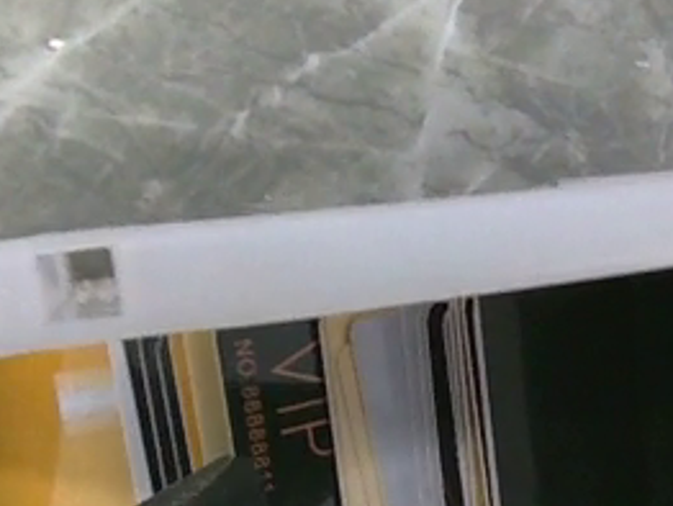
Input: I want to know how far point (324, 458) is from point (283, 242). Answer in cm. Use a full sentence.
Output: The straight-line distance between point (324, 458) and point (283, 242) is 6.9 centimeters.
Input: What's the depth to point (283, 242), in cm? Use a full sentence.
Output: The range from the camera to point (283, 242) is 10.4 centimeters.
Input: I'd like the distance from the camera to point (651, 458). Answer in cm. Use a full sentence.
Output: Point (651, 458) has a depth from the camera of 16.8 centimeters.
Input: Less than 40 centimeters between the lens and point (175, 342)? Answer yes or no.
Output: yes
Input: what's the real distance point (355, 484) to point (481, 227)
Answer in cm. Use a full sentence.
Output: Taking depth into account, point (355, 484) and point (481, 227) are 7.0 centimeters apart.
Input: Guess how far point (481, 227) is from the lens. Answer in cm. Use a full sentence.
Output: The camera sees point (481, 227) at a depth of 10.8 centimeters.
Input: Give the depth of point (355, 484) relative to the camera. Answer in cm. Use a full sentence.
Output: Point (355, 484) sits 16.5 centimeters from the camera.
Input: what depth is point (324, 458) at
Answer in cm. Use a full sentence.
Output: From where the picture was taken, point (324, 458) is about 16.4 centimeters away.
